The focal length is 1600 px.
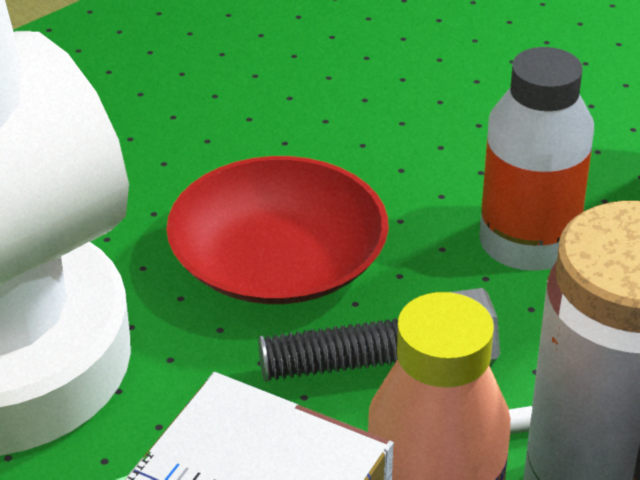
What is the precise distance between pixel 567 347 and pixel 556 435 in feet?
0.143

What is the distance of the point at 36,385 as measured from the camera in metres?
0.630

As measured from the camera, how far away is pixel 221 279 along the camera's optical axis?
721mm

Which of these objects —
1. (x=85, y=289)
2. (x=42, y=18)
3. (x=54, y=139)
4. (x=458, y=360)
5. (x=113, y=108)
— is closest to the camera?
(x=458, y=360)

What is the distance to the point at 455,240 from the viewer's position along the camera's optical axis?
0.749m

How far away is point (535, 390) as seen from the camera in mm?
587

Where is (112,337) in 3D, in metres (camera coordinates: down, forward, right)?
(0.040, 0.655, -0.085)

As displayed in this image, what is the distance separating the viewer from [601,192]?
2.547ft

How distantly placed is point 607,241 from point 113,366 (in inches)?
8.77

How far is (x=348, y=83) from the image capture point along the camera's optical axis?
0.847 m

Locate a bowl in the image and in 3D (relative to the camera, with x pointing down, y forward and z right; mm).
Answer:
[277,229], at (-5, 749, -20)

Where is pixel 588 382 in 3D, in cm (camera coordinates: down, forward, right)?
(4.9, 54.8, 9.2)

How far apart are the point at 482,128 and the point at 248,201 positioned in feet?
0.445

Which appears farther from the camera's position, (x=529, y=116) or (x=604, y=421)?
(x=529, y=116)

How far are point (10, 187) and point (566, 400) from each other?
0.707 ft

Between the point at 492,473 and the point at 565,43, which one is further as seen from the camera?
the point at 565,43

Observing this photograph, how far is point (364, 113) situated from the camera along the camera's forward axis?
2.711ft

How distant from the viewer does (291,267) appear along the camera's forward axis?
72.9 centimetres
